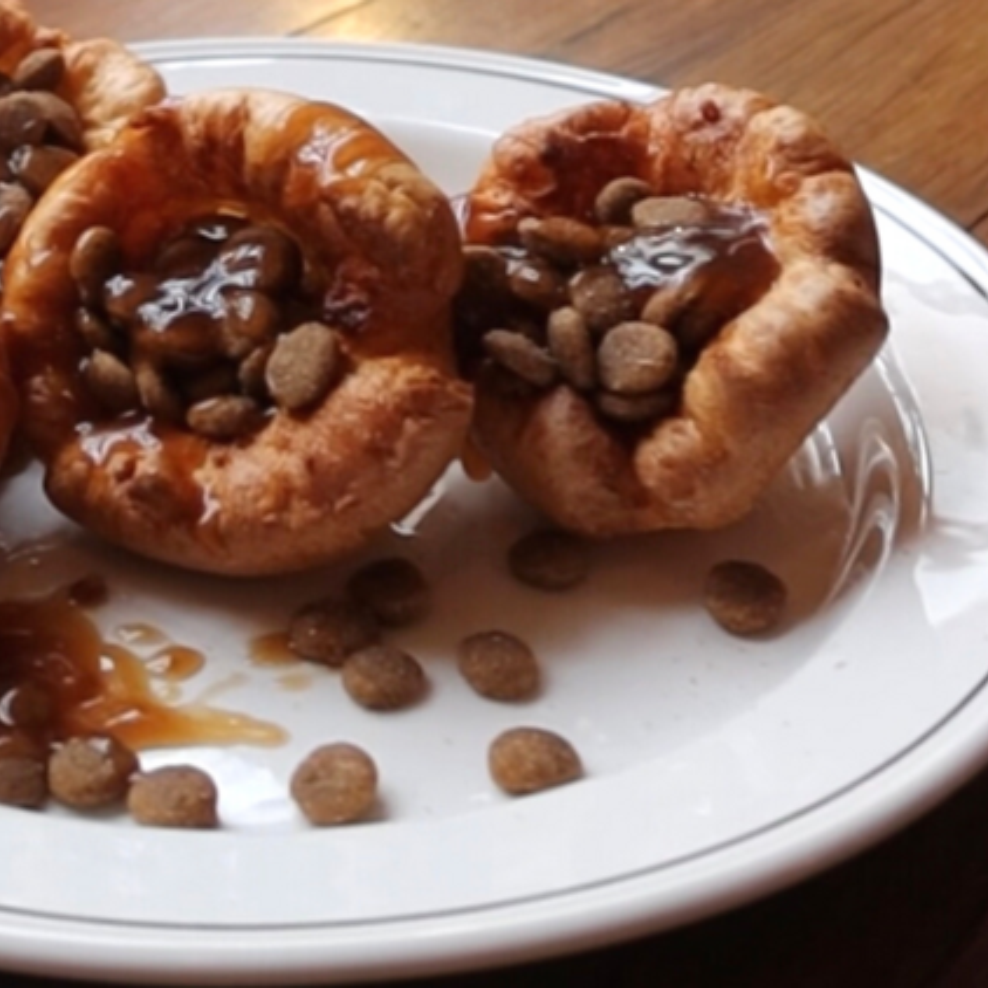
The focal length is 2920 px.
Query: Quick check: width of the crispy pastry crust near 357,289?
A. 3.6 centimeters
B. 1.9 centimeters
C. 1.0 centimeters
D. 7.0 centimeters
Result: D
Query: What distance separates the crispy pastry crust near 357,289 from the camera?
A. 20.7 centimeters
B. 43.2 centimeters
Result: B
